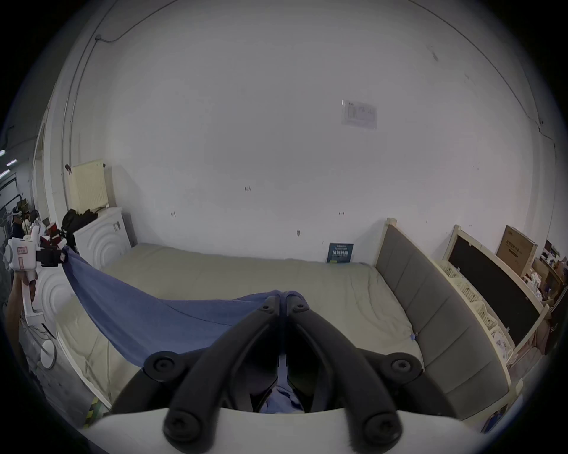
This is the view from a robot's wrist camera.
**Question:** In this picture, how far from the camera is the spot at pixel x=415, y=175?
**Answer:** 893 millimetres

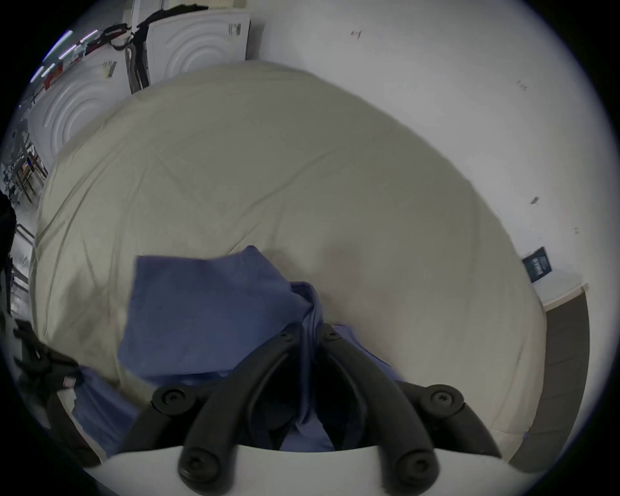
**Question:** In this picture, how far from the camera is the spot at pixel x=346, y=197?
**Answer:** 234 millimetres

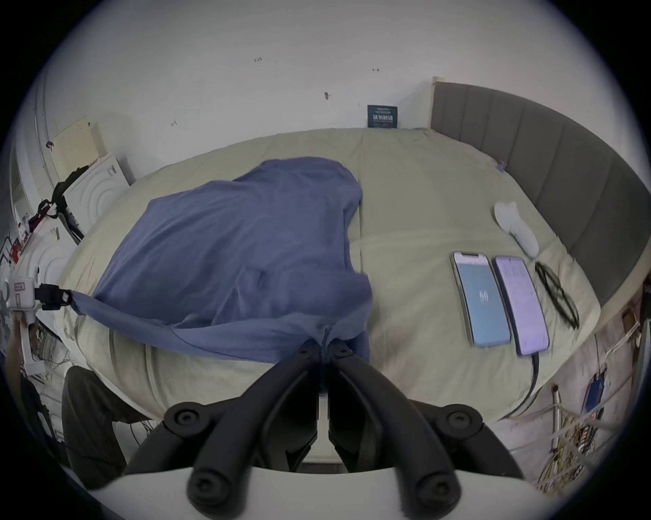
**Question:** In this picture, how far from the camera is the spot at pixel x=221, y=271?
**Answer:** 263 millimetres

